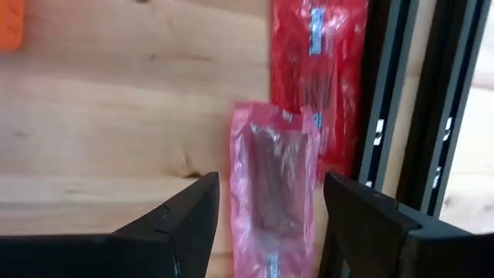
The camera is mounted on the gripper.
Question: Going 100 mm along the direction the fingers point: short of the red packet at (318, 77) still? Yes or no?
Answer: No

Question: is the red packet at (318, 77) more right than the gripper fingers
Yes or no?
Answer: Yes

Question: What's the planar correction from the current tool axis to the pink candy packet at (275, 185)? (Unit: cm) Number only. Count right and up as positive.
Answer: (0.3, -2.0)

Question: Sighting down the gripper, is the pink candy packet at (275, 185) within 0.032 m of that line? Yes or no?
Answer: Yes

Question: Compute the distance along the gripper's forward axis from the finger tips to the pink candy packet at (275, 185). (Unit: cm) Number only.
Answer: 3.0

